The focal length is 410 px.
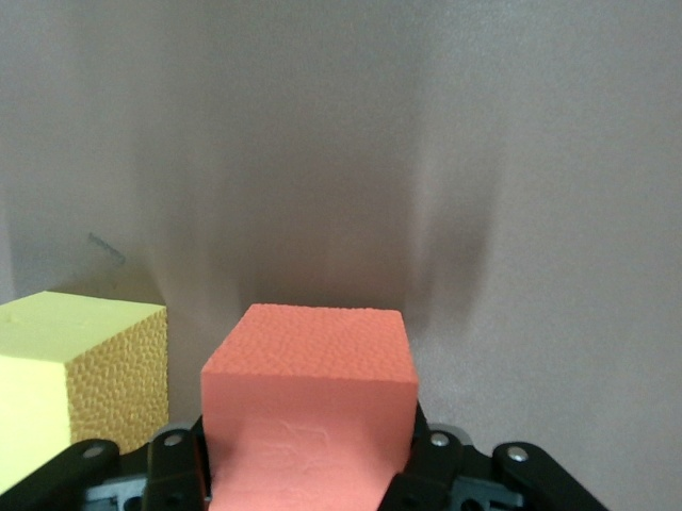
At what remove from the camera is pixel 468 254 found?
0.539ft

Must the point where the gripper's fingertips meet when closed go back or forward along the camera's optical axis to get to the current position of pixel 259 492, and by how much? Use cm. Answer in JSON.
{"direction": "back", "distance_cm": 4.8}

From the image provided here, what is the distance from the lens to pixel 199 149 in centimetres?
16.9

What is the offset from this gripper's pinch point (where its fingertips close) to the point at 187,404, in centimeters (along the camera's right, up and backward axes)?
(-6.4, -0.6, -3.1)

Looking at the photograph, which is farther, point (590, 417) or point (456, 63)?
point (590, 417)

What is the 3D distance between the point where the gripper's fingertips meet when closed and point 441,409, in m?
0.055

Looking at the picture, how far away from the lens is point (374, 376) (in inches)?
4.33

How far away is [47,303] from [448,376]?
6.92 inches

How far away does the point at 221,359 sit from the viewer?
11.6cm

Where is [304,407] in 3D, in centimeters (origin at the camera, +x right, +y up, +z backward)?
(-1.1, -3.9, -11.0)

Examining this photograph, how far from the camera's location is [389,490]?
87 millimetres

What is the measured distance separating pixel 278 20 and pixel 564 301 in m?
0.156

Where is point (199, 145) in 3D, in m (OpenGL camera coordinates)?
(-0.059, 0.047, -0.169)

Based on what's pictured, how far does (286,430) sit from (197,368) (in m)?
0.094

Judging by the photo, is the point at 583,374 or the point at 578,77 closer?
the point at 578,77

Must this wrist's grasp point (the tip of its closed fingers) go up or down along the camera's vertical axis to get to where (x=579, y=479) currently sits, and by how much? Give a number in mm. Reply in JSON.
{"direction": "down", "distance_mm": 33}

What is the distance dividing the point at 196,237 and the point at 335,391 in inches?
4.02

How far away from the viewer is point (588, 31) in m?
0.143

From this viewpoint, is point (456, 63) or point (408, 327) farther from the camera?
point (408, 327)

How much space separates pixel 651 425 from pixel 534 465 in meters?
0.106

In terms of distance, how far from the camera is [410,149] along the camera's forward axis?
0.159m

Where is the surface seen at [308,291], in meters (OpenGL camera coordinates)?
(-0.015, -0.013, -0.176)

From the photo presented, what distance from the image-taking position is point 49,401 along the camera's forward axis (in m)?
0.132

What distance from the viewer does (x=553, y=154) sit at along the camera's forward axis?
0.153m

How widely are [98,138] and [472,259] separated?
0.538 ft
